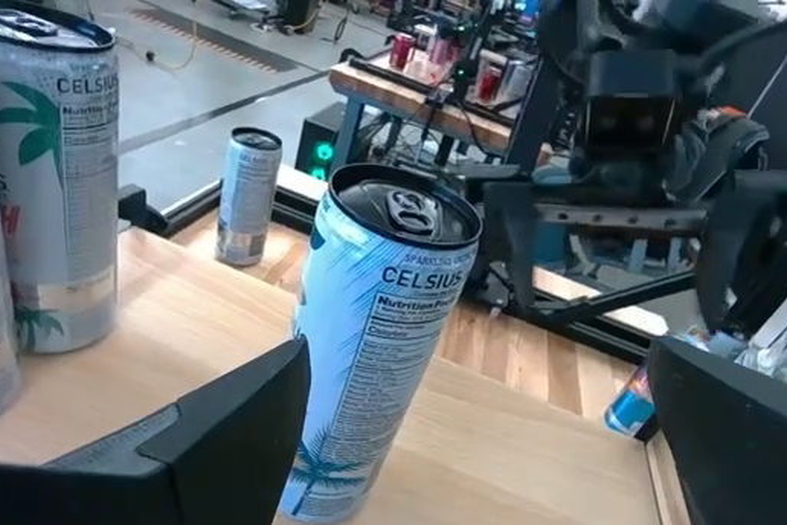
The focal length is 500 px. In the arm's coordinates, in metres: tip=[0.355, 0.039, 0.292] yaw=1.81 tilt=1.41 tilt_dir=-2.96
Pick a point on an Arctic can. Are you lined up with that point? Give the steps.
Arctic can: at (395, 228)
Spot straight below the gripper: below the image
Error right in the image ≈ -0.023 m
Error up in the image ≈ 0.059 m
Image right, in the arm's axes = (cos(yaw), sin(yaw)) = (cos(1.81), sin(1.81)) = (-0.237, 0.972)
Image up, in the arm's axes = (-sin(yaw), cos(yaw)) = (-0.972, -0.237)
Move = error right × image right + error up × image up = -0.023 × (-0.237, 0.972) + 0.059 × (-0.972, -0.237) = (-0.052, -0.036) m
Goal = tip + move = (0.355, 0.039) + (-0.052, -0.036) = (0.303, 0.003) m
Length of the move = √((-0.052)² + (-0.036)²) = 0.063 m
Lined up (within 0.02 m)? 0.063 ≥ 0.02, so no
